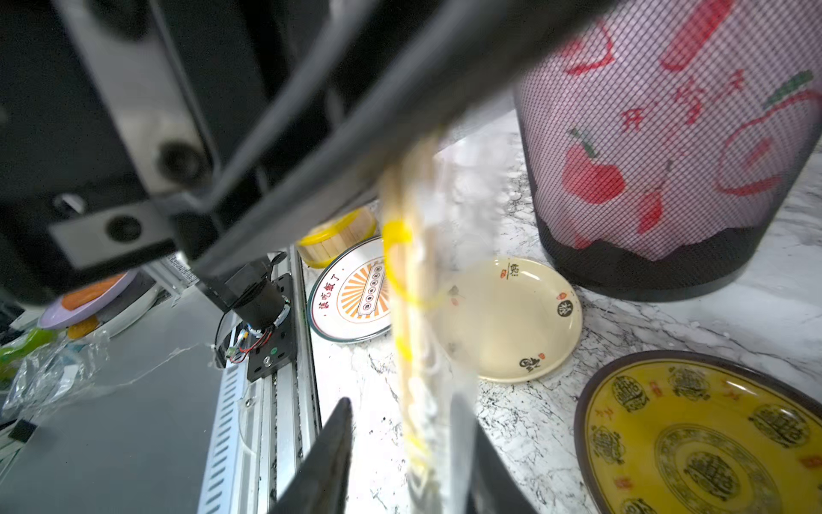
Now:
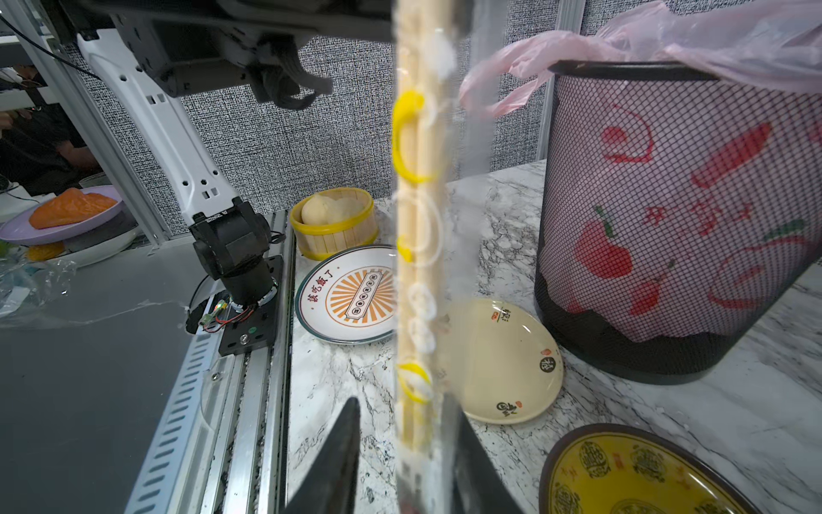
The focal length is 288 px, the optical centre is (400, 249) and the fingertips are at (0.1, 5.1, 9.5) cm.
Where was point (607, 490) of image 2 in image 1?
[648, 421]
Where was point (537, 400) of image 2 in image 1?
[560, 347]
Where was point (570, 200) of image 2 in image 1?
[547, 132]
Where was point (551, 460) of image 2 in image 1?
[582, 405]
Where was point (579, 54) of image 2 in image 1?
out of view
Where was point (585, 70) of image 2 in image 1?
out of view
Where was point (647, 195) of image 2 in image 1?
[618, 100]
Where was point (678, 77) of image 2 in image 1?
out of view
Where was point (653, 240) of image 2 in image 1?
[638, 146]
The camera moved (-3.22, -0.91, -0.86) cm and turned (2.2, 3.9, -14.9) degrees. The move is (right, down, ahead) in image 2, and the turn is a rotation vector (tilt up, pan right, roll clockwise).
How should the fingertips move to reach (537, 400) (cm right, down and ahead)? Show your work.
In image 1: (560, 347)
Lens distortion: small
Corrected for the turn = (560, 347) rotated by (-2.2, -3.9, 14.9) degrees = (507, 391)
Parallax in x = 507 - 537 = -30 px
Pixels from centre = 507 - 400 = 107 px
Depth = (focal length * move right - pixels from centre * move ahead) / parallax = (288 * (-3.22) - 107 * (-0.86)) / (-30) = (-927.36 - (-92.02)) / (-30) = -835.34 / (-30) = 27.8 cm
Right of the camera ≈ 13.3 cm
Down from the camera ≈ 13.6 cm
Offset = (right, down, depth) - fingertips = (13.3, 13.6, 27.8) - (0.1, 5.1, 9.5) = (13.2, 8.5, 18.3) cm
Is that point where the fingertips would close? no
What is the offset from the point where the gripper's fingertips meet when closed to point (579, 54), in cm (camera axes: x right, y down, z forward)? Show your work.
In image 1: out of view, so can't triangulate
Depth by eye ≈ 20.8 cm
Right of the camera ≈ 13.0 cm
Down from the camera ≈ -13.2 cm
Offset = (right, down, depth) - fingertips = (13.0, -13.2, 20.8) - (0.1, 5.1, 9.5) = (12.9, -18.3, 11.3) cm
Is that point where the fingertips would close? no
